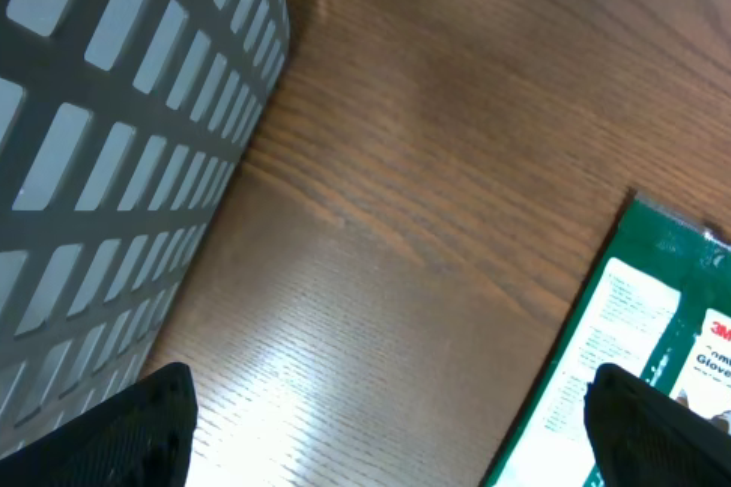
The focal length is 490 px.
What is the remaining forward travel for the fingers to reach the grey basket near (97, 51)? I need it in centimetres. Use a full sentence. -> The gripper's remaining advance to be level with the grey basket near (97, 51) is 4.4 centimetres.
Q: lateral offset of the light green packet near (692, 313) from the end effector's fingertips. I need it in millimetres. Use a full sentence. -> Taken left-right from the claw, the light green packet near (692, 313) is located 195 millimetres right.
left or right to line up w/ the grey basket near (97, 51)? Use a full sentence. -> To line up with the grey basket near (97, 51), the gripper must shift left.
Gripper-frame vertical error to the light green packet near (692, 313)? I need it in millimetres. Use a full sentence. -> The up/down offset of the light green packet near (692, 313) from the tool axis, in the gripper's frame, is 122 millimetres down.
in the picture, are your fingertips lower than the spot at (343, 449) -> No.
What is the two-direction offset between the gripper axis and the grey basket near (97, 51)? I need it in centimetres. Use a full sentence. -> In the gripper's frame, pointing the fingers straight at the grey basket near (97, 51) calls for a shift of 6.6 centimetres left and 5.8 centimetres up.
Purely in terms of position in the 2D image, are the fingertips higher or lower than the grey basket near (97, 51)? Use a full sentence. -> The fingertips are lower in the 2D image.
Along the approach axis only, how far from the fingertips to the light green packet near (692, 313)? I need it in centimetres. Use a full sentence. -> The remaining forward travel before the fingers are even with the light green packet near (692, 313) is 18.4 centimetres.
